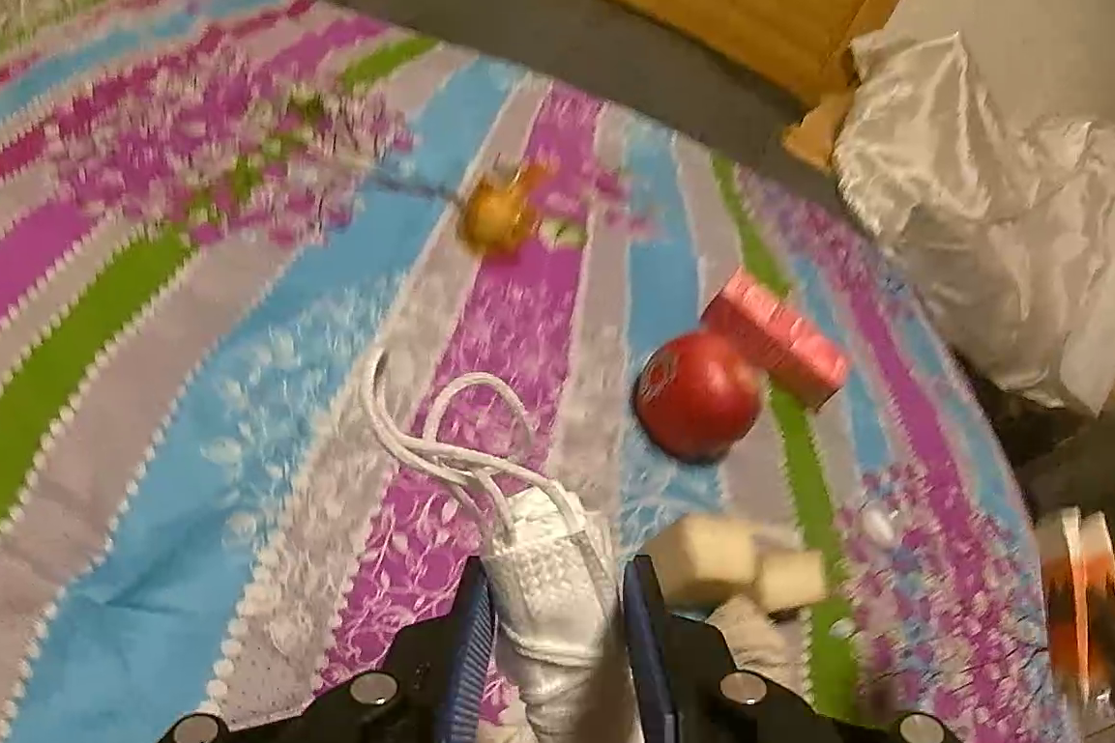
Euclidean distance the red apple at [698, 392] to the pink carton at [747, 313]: 162 mm
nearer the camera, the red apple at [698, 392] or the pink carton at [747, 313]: The red apple
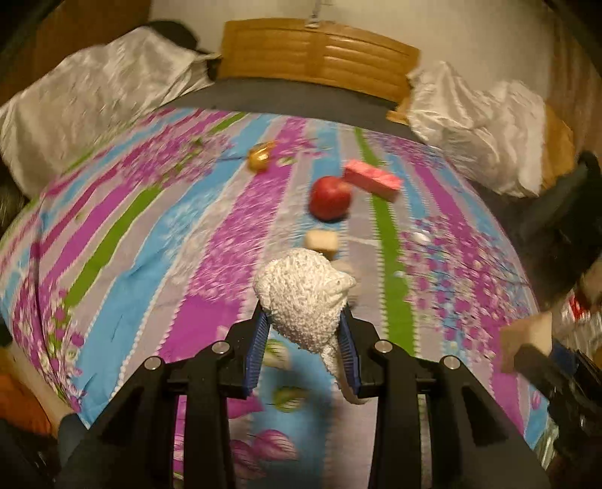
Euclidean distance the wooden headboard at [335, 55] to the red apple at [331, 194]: 1585 mm
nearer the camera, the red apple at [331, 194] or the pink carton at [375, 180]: The red apple
